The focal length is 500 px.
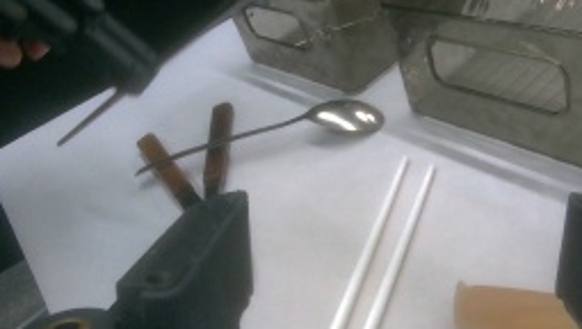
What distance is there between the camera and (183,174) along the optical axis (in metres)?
0.366

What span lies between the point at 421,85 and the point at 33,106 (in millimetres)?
1166

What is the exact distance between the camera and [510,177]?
0.250 metres

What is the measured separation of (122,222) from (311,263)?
0.154 m

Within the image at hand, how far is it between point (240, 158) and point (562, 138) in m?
0.211

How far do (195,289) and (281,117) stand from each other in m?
0.314

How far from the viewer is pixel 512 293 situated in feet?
0.602

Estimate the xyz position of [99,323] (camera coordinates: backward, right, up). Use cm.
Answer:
(-6.8, -2.5, -2.1)

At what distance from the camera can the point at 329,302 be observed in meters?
0.233

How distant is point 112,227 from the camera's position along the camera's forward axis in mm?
347

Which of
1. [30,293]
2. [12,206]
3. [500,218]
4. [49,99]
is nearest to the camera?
[500,218]

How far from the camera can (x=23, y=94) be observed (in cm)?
122.7

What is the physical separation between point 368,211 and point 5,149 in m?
0.392

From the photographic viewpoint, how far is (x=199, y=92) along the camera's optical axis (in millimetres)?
463

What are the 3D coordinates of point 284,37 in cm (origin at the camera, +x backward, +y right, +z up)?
(-40.0, -0.4, 9.9)

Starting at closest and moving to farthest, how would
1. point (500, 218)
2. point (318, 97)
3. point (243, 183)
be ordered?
point (500, 218) < point (243, 183) < point (318, 97)

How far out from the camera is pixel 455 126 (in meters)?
0.298

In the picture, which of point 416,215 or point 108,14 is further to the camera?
point 108,14

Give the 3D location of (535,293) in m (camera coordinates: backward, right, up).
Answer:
(-0.180, 0.095, -0.050)

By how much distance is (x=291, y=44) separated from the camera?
39.5cm

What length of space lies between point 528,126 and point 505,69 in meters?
0.068

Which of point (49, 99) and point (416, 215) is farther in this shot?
point (49, 99)

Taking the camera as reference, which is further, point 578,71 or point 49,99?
point 49,99
